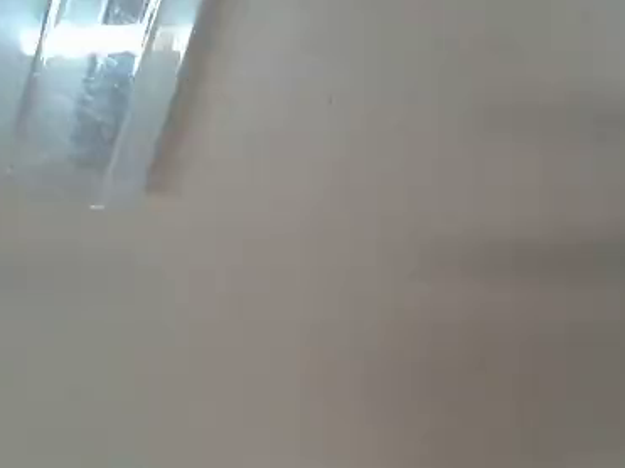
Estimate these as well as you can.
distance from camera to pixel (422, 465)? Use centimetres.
Approx. 55.1 cm

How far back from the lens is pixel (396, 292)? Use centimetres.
Approx. 51.7 cm

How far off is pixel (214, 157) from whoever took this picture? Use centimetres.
Approx. 51.4 cm

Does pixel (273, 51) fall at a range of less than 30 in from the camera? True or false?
True

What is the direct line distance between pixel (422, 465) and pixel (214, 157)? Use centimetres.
Approx. 31.1 cm

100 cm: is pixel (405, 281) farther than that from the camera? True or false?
False

